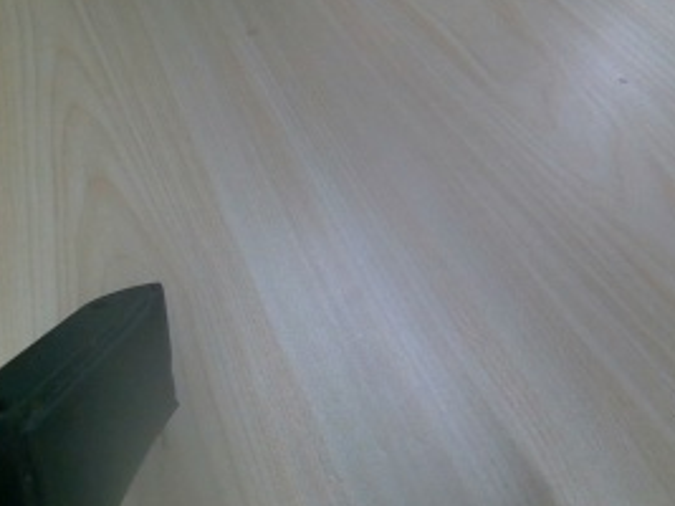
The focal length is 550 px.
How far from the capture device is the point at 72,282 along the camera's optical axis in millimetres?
177

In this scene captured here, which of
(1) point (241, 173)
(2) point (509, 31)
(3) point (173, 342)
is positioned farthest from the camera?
(2) point (509, 31)

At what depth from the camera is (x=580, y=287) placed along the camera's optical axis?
167 millimetres

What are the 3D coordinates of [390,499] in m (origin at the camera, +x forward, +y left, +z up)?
(0.135, -0.013, -0.062)

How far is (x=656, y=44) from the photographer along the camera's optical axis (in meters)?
0.236

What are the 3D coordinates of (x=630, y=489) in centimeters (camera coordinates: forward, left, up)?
(13.2, -7.5, -6.0)

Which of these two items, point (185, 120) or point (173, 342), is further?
point (185, 120)

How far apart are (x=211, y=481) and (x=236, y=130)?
12.8 centimetres

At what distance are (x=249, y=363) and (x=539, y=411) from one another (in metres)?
0.082

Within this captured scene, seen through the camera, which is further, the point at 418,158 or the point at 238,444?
the point at 418,158

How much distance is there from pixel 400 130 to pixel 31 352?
16.2cm

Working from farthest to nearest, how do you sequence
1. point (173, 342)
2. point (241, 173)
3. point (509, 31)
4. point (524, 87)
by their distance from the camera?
point (509, 31)
point (524, 87)
point (241, 173)
point (173, 342)

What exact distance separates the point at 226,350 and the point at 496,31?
0.607 ft

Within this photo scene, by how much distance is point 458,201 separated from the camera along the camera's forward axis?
18.9cm

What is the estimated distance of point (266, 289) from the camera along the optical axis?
0.565 ft

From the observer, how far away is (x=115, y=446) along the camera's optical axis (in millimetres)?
76

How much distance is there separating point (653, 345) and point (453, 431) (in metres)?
0.066

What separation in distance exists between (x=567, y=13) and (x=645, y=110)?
0.069 m

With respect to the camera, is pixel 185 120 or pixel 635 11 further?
pixel 635 11

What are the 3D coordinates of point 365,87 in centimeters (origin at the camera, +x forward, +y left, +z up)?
(22.5, -1.2, 6.7)

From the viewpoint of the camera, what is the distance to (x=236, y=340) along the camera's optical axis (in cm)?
16.3

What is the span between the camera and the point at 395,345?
0.159 meters

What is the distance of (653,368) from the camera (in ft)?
0.494
